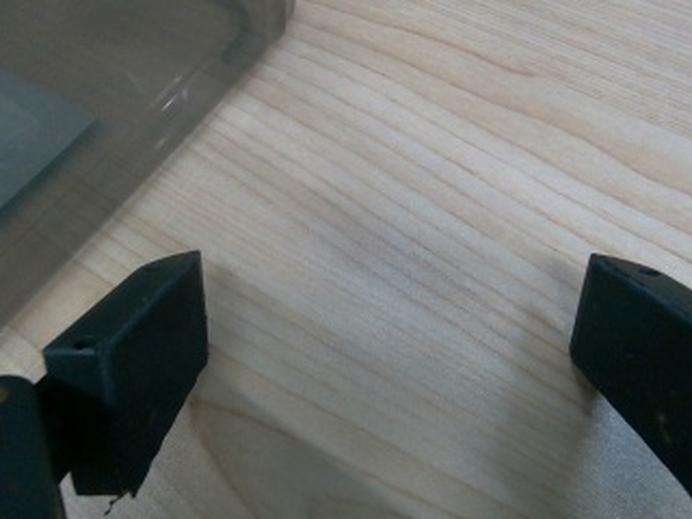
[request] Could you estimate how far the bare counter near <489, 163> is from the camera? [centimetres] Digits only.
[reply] 12.5
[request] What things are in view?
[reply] Black gripper fingers, wood-grain surface, part of a clear container
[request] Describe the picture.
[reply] Two black gripper fingers are open above a light wood-grain surface, with part of a clear container at the upper left.
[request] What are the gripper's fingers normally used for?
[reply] Grasping and holding objects
